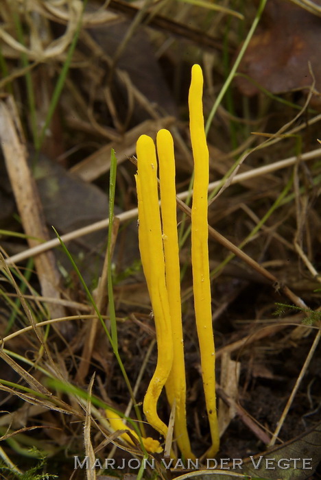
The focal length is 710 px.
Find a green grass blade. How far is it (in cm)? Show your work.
Position in the image: (110, 247)
Edge pixels: (111, 149), (114, 347)
Size in the image = sqrt((114 - 111)**2 + (347 - 149)**2) = 198 px
Real size ~ 3.2 cm
Depth = focal length * real size / size in the image = 710 * 3.2 / 198 = 11.5 cm
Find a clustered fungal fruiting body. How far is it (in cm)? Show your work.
Position in the image: (168, 271)
Edge pixels: (187, 457), (193, 68)
Size in the image = sqrt((193 - 187)**2 + (457 - 68)**2) = 389 px
Real size ~ 6.2 cm
Depth = focal length * real size / size in the image = 710 * 6.2 / 389 = 11.3 cm
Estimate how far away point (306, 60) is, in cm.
16.7
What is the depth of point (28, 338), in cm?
14.8
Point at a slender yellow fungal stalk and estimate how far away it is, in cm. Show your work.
Position in the image: (202, 251)
Edge pixels: (194, 67), (210, 457)
Size in the image = sqrt((210 - 194)**2 + (457 - 67)**2) = 390 px
Real size ~ 6.2 cm
Depth = focal length * real size / size in the image = 710 * 6.2 / 390 = 11.3 cm
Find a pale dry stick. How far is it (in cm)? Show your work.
Position in the image: (247, 259)
Edge pixels: (177, 201), (306, 307)
Size in the image = sqrt((306 - 177)**2 + (307 - 201)**2) = 167 px
Real size ~ 3.2 cm
Depth = focal length * real size / size in the image = 710 * 3.2 / 167 = 13.6 cm
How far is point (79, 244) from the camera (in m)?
0.173
